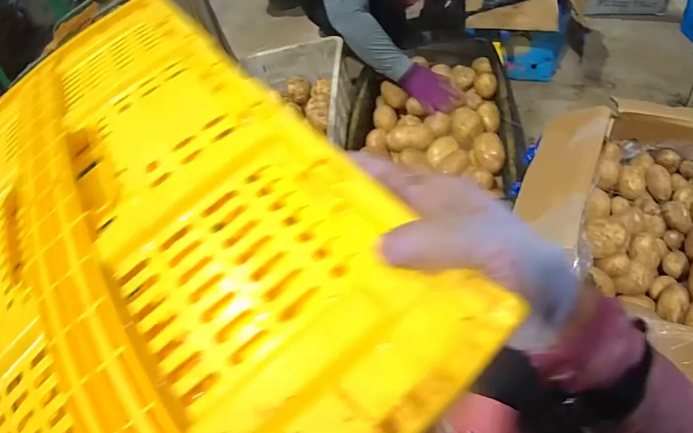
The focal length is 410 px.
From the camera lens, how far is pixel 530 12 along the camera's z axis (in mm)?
1005

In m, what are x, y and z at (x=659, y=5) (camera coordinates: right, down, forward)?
(1.291, -0.915, 1.207)

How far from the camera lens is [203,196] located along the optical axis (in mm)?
263

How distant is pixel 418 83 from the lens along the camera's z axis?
102.2 centimetres

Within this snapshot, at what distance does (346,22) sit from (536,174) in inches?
24.62

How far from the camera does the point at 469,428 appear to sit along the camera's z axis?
438 mm

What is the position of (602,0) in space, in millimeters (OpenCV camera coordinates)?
(1002, -887, 1264)

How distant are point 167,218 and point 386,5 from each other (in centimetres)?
102.3

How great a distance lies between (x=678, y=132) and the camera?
611 millimetres

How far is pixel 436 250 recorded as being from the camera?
7.51 inches

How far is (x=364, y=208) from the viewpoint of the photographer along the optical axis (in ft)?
0.775

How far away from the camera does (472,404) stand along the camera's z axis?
0.435m

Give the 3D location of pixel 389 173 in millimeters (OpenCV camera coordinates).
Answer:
(26, -25, 243)

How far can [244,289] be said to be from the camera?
0.731ft

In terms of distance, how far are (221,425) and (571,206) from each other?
1.997ft
